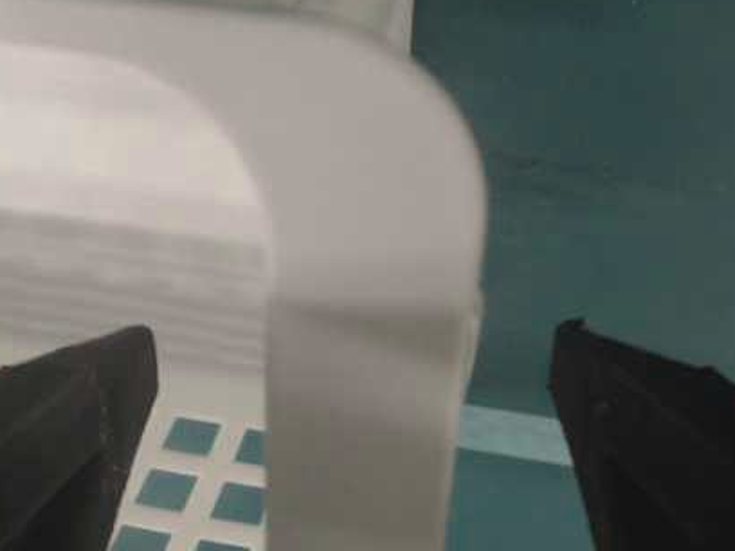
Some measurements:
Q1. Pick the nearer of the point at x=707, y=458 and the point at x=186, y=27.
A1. The point at x=186, y=27.

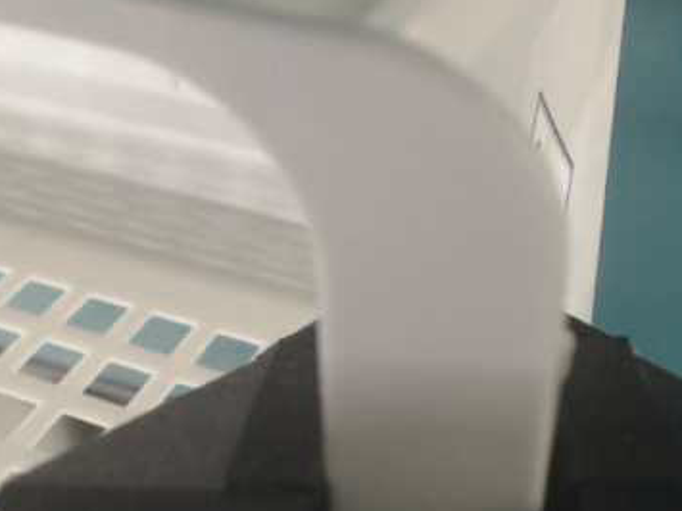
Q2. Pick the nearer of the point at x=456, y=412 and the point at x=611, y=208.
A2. The point at x=456, y=412.

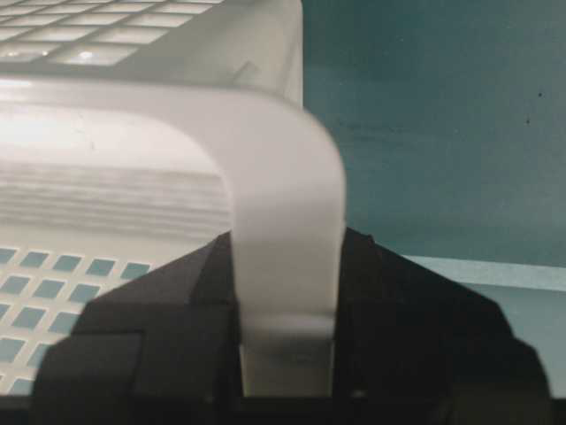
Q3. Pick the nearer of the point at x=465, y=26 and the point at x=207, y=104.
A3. The point at x=207, y=104.

